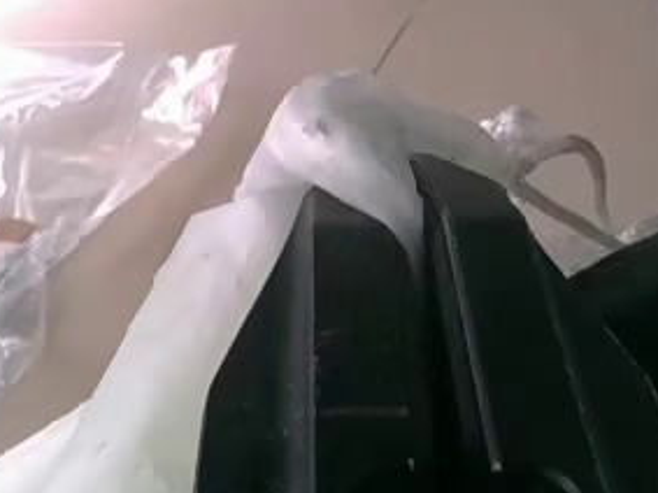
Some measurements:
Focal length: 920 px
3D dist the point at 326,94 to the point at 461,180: 0.022 m
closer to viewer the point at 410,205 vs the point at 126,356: the point at 410,205
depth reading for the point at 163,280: 0.112 m
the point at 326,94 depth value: 0.100 m
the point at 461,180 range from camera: 0.086 m
